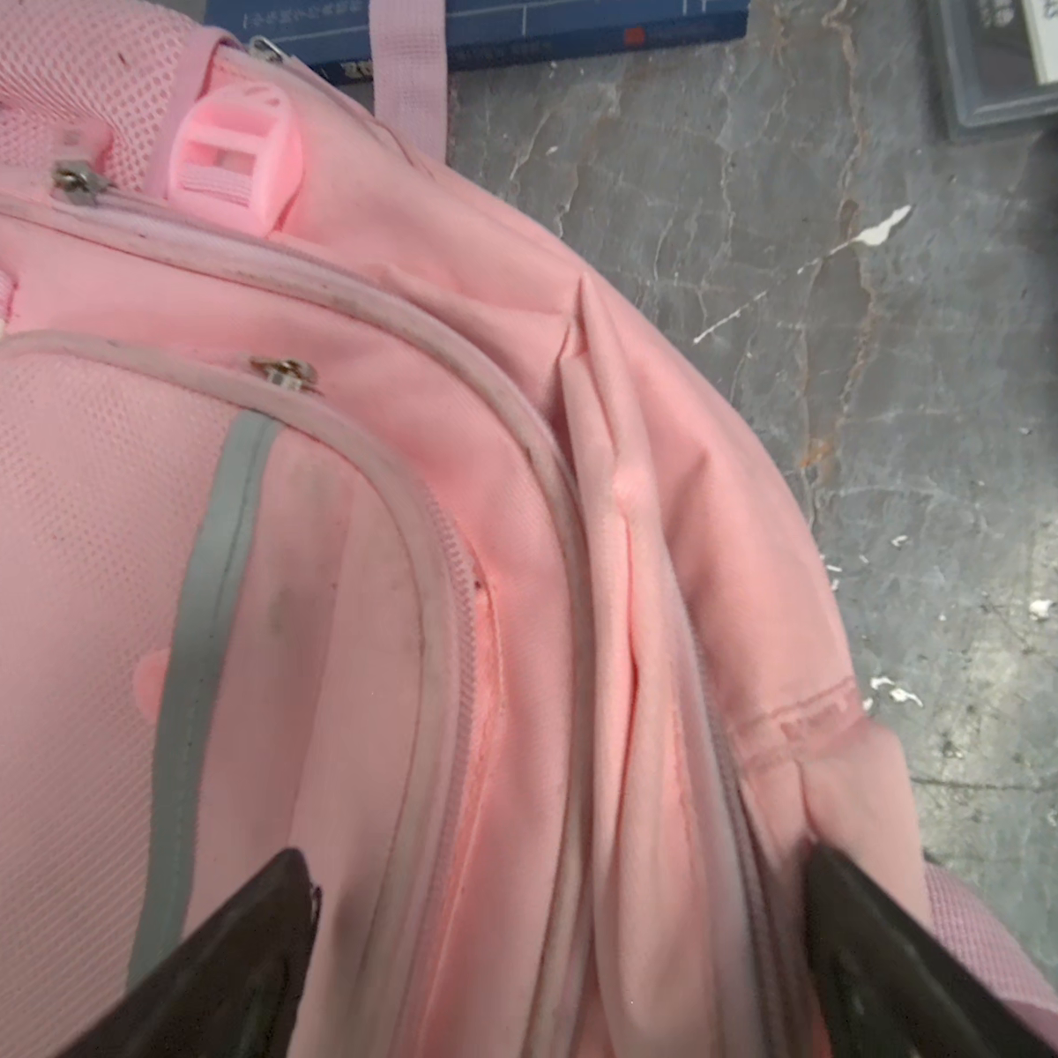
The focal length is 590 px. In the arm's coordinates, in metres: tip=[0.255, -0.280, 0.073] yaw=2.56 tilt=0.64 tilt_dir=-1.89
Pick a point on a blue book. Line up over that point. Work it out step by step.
Blue book: pixel (498, 38)
Where the gripper would land: (563, 864)
Gap right in the picture ~ -0.029 m
Gap up in the picture ~ 0.210 m
Picture right, in the arm's axes = (cos(yaw), sin(yaw)) = (cos(2.56), sin(2.56)) = (-0.836, 0.549)
Picture up, in the arm's axes = (-sin(yaw), cos(yaw)) = (-0.549, -0.836)
Move = gap right * picture right + gap up * picture up = -0.029 * (-0.836, 0.549) + 0.210 * (-0.549, -0.836) = (-0.091, -0.191) m
New position = tip + move = (0.255, -0.280) + (-0.091, -0.191) = (0.164, -0.471) m
Length of the move = sqrt((-0.091)**2 + (-0.191)**2) = 0.212 m
Lined up already (within 0.02 m)? 0.212 >= 0.02, so no
